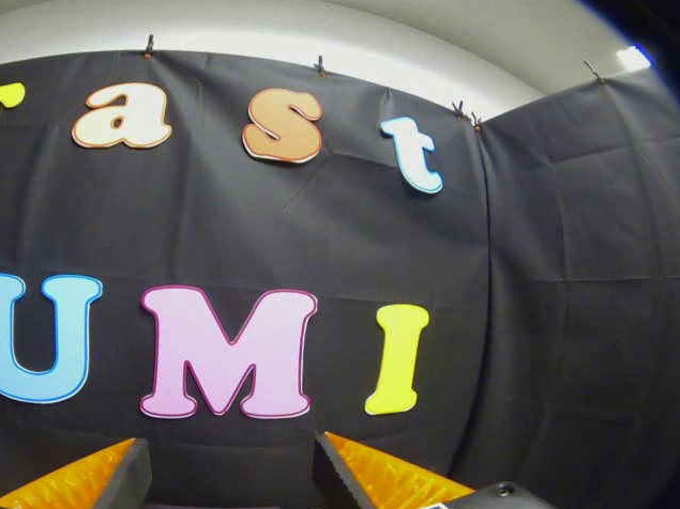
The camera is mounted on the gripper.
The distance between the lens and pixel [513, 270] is 90.4 cm.
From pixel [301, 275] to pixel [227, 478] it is 50.5 cm.
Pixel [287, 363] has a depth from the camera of 64.7 cm.
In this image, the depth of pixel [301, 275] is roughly 71.1 cm.
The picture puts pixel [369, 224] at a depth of 82.5 cm.
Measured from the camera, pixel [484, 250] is 95.5 cm away.
